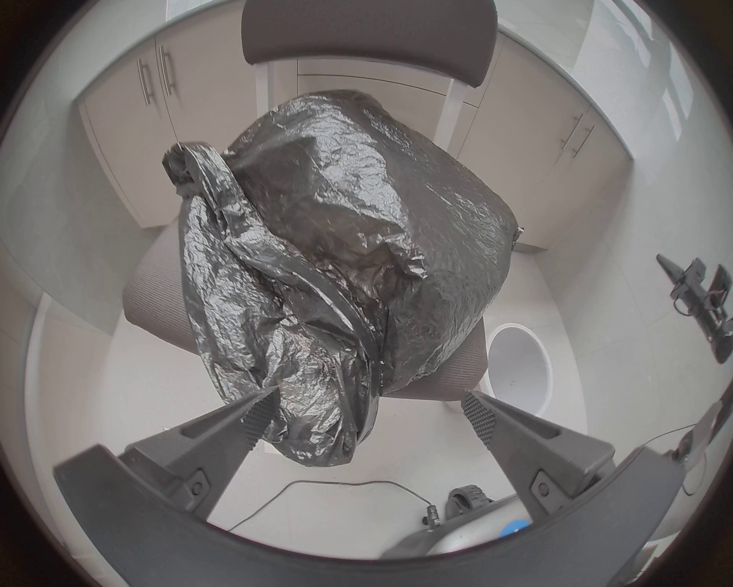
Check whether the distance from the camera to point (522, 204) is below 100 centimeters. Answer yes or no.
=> yes
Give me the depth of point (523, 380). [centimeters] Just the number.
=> 42.1
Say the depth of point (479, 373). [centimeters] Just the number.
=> 14.3
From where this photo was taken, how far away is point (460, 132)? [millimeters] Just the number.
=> 415
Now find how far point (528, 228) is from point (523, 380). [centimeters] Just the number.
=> 68.9
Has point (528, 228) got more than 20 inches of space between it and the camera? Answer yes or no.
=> yes
